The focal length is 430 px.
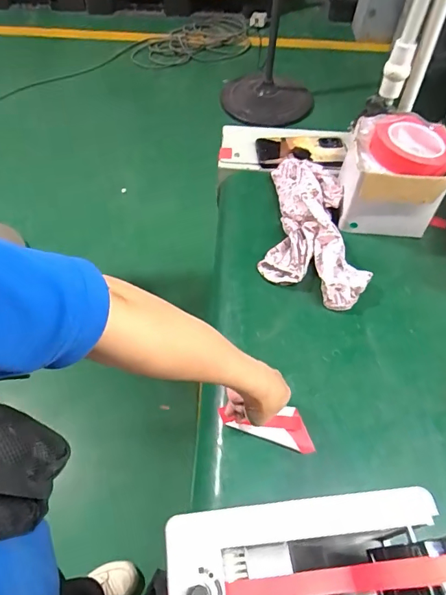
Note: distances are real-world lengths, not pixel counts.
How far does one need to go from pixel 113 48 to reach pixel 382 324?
2507mm

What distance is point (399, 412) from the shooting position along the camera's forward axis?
0.540m

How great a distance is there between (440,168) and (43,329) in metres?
0.584

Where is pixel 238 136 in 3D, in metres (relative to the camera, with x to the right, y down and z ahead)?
(0.029, -0.300, 0.808)

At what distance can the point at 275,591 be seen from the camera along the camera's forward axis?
317 mm

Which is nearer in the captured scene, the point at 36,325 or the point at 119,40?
the point at 36,325

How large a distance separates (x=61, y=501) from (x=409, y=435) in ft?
3.163

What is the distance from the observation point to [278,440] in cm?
50.1

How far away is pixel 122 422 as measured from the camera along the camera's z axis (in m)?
1.211

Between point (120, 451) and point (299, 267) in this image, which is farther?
point (120, 451)

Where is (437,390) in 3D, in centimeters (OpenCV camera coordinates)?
(26.7, 11.6, 55.8)

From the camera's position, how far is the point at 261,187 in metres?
0.742

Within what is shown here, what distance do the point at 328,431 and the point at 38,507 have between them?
32.6 centimetres

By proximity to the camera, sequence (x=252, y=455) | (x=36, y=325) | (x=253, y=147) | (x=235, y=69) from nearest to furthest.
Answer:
(x=36, y=325), (x=252, y=455), (x=253, y=147), (x=235, y=69)

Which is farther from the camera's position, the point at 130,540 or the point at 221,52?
the point at 221,52

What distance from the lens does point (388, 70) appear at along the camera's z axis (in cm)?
69.2

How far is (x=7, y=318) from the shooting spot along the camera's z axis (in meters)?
0.225

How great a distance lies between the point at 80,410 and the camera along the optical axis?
1190 mm

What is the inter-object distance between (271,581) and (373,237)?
0.530 meters

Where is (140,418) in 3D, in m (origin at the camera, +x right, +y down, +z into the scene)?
(-0.235, 0.341, 1.219)

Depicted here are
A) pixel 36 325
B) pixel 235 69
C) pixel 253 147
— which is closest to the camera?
pixel 36 325

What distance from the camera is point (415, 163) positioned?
2.028 ft

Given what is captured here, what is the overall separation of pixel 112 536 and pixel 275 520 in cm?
95.1
